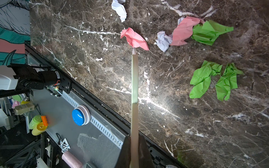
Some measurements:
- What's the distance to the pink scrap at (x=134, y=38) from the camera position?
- Somewhere near 0.258 m.
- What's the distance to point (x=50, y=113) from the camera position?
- Somewhere near 0.580 m.
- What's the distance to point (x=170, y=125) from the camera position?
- Somewhere near 0.279 m.
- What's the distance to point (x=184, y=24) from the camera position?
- Somewhere near 0.196 m.
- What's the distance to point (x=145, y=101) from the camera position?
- Somewhere near 0.297 m.
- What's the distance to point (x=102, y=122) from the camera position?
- Somewhere near 0.397 m.
